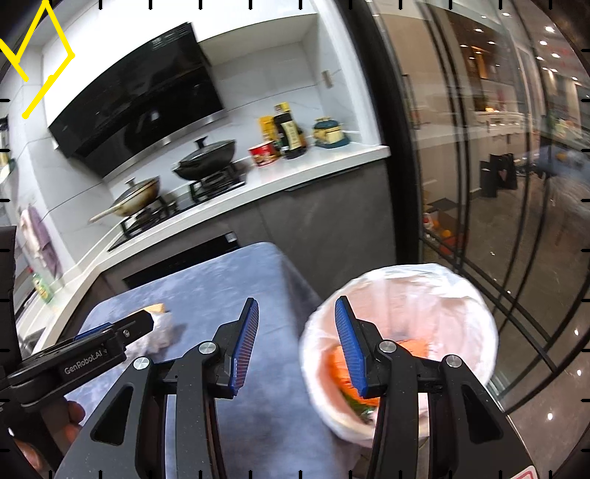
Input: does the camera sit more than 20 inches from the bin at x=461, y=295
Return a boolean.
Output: False
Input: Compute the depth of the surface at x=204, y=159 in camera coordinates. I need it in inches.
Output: Around 32.5 inches
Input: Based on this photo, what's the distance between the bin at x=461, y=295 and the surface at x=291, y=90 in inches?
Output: Around 50.8 inches
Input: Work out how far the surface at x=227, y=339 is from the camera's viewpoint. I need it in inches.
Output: Around 3.3 inches
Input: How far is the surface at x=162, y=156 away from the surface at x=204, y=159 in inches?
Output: Around 20.8 inches
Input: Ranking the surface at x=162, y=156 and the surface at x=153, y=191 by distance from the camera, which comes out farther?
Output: The surface at x=162, y=156
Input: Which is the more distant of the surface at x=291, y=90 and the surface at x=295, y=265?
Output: The surface at x=291, y=90
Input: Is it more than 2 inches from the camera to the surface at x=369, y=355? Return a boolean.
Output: True
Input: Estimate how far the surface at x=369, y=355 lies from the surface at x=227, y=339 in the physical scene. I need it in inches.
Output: Around 2.2 inches
